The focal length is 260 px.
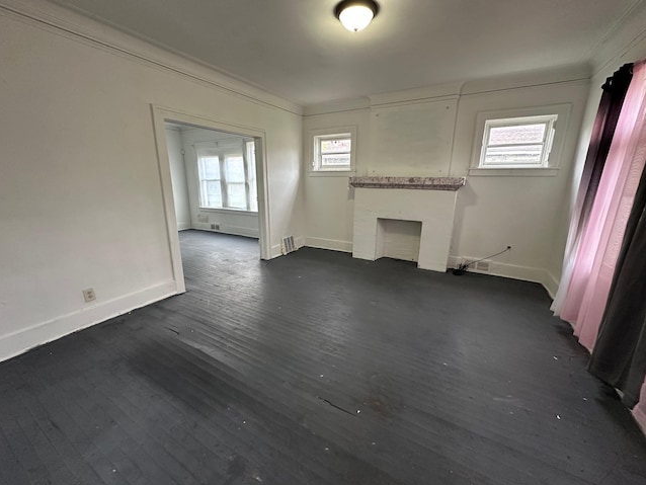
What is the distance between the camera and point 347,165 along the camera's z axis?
15.3ft

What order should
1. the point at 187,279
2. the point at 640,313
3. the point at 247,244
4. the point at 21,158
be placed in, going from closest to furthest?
the point at 640,313 < the point at 21,158 < the point at 187,279 < the point at 247,244

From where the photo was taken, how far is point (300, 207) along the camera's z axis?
5068 mm

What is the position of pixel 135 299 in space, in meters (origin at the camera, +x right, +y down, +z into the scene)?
(-1.96, 0.59, 2.71)

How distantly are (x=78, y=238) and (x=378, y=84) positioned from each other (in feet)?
12.6

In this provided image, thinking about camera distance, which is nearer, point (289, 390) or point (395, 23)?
point (289, 390)

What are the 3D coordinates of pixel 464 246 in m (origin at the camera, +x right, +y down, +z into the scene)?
(2.14, 0.06, 3.91)

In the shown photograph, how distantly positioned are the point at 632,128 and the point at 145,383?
12.6 feet

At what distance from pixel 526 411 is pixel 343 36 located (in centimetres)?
318

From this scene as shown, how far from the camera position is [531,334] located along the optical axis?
7.64ft

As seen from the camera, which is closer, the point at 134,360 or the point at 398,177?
the point at 134,360

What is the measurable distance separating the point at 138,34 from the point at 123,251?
2013 millimetres

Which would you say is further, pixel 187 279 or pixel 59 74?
pixel 187 279

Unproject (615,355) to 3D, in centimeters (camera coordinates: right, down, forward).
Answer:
(187, 73, 166)

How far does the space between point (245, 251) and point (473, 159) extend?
407cm

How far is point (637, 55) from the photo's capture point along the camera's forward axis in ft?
6.76

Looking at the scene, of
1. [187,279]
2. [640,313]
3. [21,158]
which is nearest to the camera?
[640,313]

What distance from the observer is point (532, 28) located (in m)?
2.21

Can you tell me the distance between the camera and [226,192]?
6496 mm

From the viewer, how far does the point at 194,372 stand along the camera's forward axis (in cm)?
185

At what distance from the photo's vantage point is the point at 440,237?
3850mm

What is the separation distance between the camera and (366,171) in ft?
14.6

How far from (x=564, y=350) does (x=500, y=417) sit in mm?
1109
